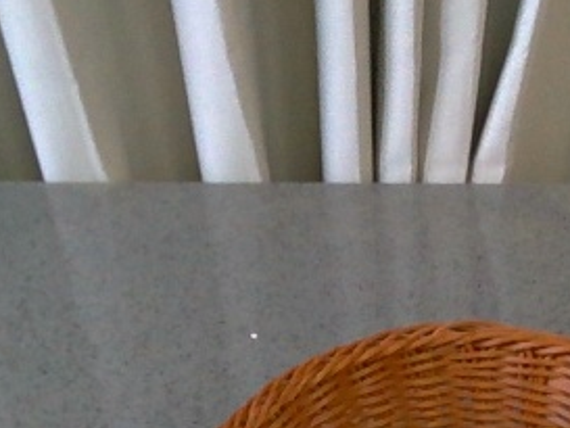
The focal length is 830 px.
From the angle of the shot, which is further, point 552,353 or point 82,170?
point 82,170

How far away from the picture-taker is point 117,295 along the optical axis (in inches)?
21.73

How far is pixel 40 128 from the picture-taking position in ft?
2.252

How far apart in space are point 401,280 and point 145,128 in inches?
11.12

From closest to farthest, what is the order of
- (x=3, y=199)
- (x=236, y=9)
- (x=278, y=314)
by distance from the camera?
1. (x=278, y=314)
2. (x=236, y=9)
3. (x=3, y=199)

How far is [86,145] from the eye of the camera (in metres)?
0.682

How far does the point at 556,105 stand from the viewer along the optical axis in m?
0.613

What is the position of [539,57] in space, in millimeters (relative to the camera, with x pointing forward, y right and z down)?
(587, 183, -112)

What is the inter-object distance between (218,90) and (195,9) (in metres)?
0.063

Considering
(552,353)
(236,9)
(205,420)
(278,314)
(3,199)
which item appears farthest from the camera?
(3,199)

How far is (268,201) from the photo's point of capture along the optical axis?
64.9 centimetres

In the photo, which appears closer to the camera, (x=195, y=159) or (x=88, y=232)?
(x=88, y=232)

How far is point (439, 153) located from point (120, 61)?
26.1 cm

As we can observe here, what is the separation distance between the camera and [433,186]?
2.134ft

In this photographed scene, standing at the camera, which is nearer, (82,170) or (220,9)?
(220,9)

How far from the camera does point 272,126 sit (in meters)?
0.681

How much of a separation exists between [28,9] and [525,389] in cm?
45.1

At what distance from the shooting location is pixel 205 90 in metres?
0.649

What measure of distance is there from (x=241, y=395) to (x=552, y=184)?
1.051 feet

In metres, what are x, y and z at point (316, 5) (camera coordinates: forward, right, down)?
(0.602, 0.024, -0.147)

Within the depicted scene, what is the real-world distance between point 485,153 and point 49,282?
0.327 metres

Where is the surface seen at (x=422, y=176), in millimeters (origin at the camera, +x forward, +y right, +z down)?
(654, 110, -29)

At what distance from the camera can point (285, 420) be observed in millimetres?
355
